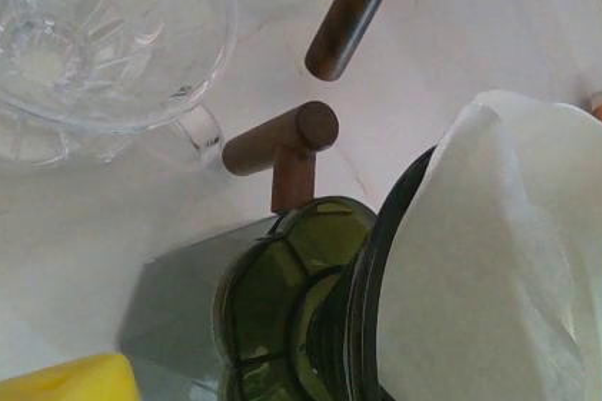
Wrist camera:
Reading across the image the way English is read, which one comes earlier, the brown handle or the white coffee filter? the brown handle
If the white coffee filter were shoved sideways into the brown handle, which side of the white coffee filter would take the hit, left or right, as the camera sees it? left
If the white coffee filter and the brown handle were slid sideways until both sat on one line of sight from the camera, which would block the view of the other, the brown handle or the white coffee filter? the white coffee filter
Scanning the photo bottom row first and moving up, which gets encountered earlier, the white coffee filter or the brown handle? the white coffee filter
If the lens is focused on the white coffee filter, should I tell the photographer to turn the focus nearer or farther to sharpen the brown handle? farther
